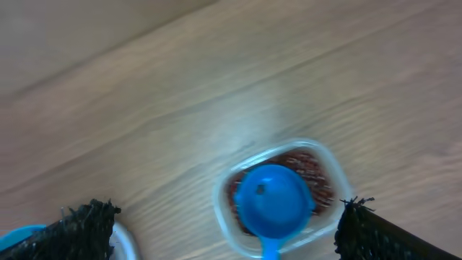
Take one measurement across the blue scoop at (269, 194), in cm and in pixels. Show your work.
Actual size ≈ 8.7 cm
Opposite edges: (254, 169), (293, 235)
Size in pixels = √((293 − 254)² + (235 − 169)²) = 77 px
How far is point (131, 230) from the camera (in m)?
0.367
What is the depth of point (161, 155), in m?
0.379
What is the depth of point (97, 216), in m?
0.083
